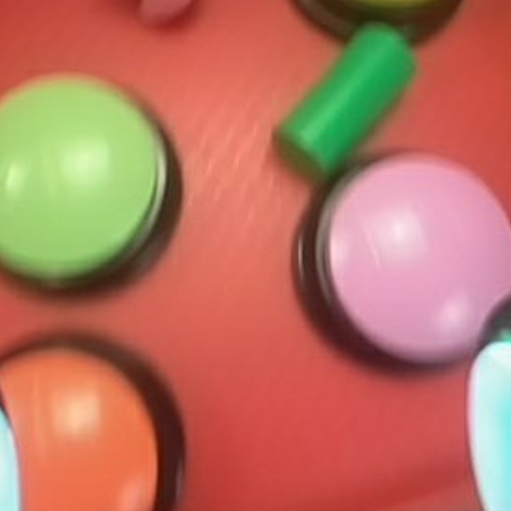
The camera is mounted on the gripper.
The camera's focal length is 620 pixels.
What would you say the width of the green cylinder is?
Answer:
28 millimetres
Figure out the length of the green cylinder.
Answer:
68 millimetres
